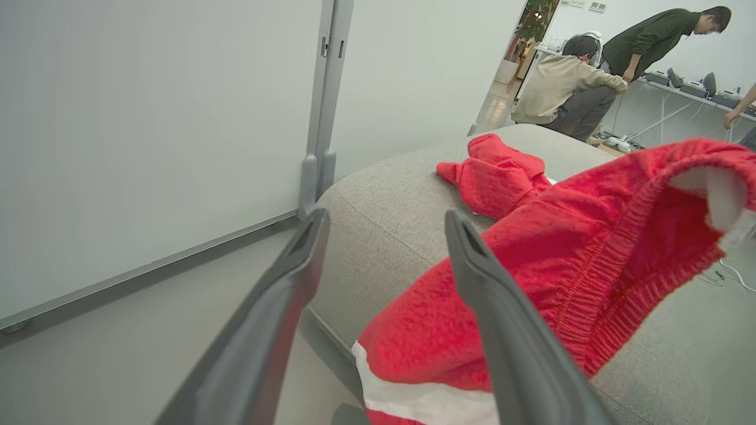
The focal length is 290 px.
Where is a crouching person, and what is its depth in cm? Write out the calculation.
Position in the image: (561, 88)
Edge pixels: (537, 66), (602, 118)
Size in the image = √((602 - 537)² + (118 - 66)²) = 83 px
Actual size ≈ 54.1 cm
Distance from the camera = focal length · actual size / size in the image = 290 · 54.1 / 83 = 189.0 cm
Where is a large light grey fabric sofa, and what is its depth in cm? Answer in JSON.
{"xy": [390, 201], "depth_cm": 41.3}
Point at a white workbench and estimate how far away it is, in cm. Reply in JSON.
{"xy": [668, 88], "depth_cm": 236.4}
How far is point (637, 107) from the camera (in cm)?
263.5
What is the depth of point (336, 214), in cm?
42.1
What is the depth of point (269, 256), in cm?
70.6
